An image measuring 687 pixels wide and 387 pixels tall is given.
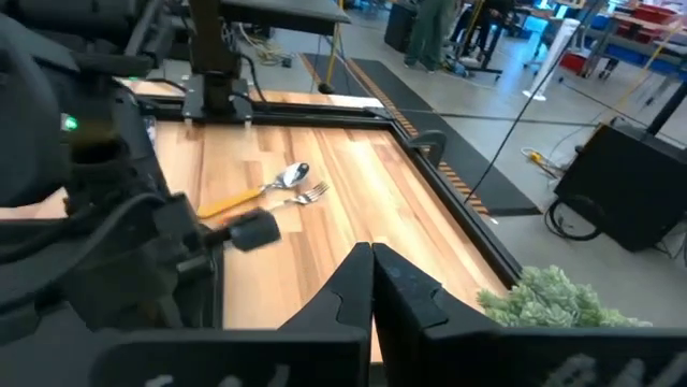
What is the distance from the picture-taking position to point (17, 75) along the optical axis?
5.52 inches

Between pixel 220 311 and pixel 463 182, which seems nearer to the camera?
pixel 220 311

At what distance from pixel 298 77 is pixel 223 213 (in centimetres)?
302.4

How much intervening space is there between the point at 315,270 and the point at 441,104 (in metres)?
3.34

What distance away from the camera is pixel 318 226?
0.49 metres

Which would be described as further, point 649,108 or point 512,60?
point 512,60

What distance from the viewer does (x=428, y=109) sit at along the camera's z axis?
3.29 metres

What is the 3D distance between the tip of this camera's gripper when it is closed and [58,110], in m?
0.15

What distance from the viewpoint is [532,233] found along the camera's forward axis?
200.7 centimetres

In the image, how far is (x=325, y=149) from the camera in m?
0.67

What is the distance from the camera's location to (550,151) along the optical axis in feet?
9.96

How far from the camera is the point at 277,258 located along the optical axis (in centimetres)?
43.4

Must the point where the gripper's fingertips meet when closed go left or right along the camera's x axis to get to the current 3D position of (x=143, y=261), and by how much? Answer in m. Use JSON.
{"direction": "left", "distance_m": 0.113}

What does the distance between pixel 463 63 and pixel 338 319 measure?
4.90m

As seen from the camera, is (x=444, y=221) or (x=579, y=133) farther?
(x=579, y=133)

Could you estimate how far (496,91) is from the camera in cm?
418.3

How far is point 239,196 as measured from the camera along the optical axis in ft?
1.66

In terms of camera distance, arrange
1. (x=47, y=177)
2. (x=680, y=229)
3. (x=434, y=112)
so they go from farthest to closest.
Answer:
(x=434, y=112) > (x=680, y=229) > (x=47, y=177)

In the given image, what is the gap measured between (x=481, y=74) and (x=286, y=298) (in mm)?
5044

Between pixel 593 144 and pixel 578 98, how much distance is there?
312.4 cm

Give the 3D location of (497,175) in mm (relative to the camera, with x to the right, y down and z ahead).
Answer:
(1131, -148, 2492)

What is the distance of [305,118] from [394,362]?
0.68 metres

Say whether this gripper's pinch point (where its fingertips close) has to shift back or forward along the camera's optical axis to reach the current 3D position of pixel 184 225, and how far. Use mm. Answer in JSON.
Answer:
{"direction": "forward", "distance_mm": 120}

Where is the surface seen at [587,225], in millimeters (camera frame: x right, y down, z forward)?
(1558, 180, 2171)

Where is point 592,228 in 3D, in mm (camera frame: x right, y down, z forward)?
(1570, 199, 2151)

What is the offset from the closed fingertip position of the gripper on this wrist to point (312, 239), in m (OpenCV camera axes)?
(-0.047, 0.039, 0.362)

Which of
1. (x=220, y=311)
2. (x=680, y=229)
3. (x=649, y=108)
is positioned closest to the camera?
(x=220, y=311)
